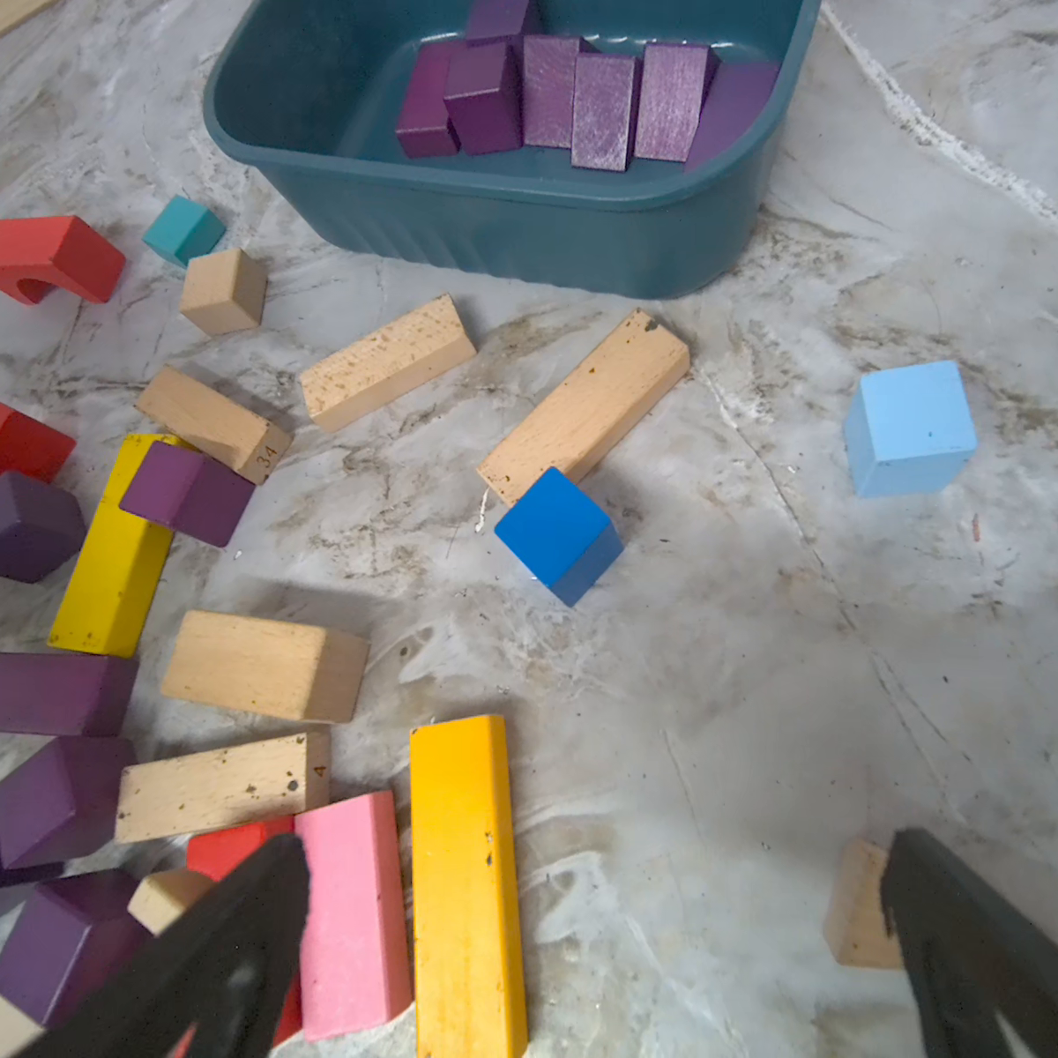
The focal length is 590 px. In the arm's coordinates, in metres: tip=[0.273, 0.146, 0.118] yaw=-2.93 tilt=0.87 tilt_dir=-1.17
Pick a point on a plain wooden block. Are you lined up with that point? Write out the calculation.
Plain wooden block: pixel (855, 907)
Where the gripper would land, going straight down: (671, 826)
Gap right in the image ~ 0.048 m
Gap up in the image ~ -0.015 m
Image right, in the arm's axes = (cos(yaw), sin(yaw)) = (cos(-2.93), sin(-2.93)) = (-0.978, -0.210)
Image up, in the arm's axes = (-sin(yaw), cos(yaw)) = (0.210, -0.978)
Move = gap right * image right + gap up * image up = 0.048 * (-0.978, -0.210) + (-0.015) * (0.210, -0.978) = (-0.050, 0.005) m
New position = tip + move = (0.273, 0.146) + (-0.050, 0.005) = (0.223, 0.151) m
Distance to move = sqrt((-0.050)**2 + 0.005**2) = 0.050 m
Lined up (within 0.02 m)? 0.050 >= 0.02, so no
